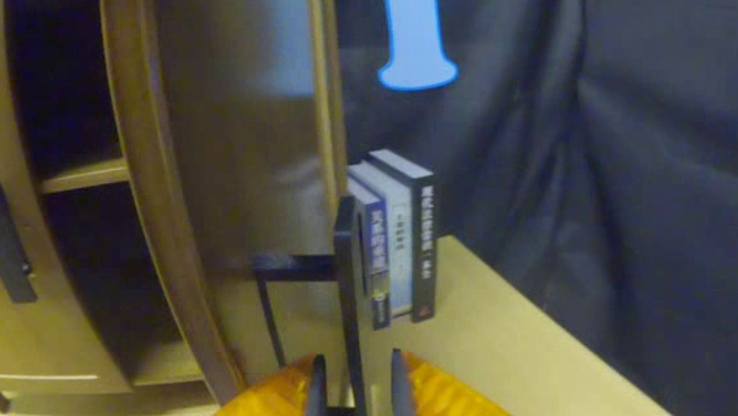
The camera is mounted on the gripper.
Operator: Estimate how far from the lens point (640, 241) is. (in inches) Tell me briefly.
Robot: Depth: 28.3 inches.
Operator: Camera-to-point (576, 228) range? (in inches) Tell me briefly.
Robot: About 35.5 inches from the camera.
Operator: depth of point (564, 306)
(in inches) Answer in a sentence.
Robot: I'd say 37.5 inches.
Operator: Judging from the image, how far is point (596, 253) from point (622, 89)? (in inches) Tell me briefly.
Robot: Around 16.4 inches, point to point.
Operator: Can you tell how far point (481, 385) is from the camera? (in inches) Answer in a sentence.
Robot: It's about 17.7 inches away.
